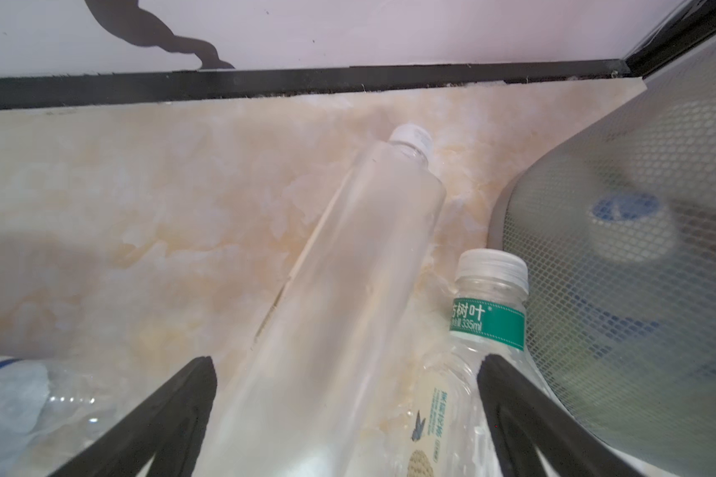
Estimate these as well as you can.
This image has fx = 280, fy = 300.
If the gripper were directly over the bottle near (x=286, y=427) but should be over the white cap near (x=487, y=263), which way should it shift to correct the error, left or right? right
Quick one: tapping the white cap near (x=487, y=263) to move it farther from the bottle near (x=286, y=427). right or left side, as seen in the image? left
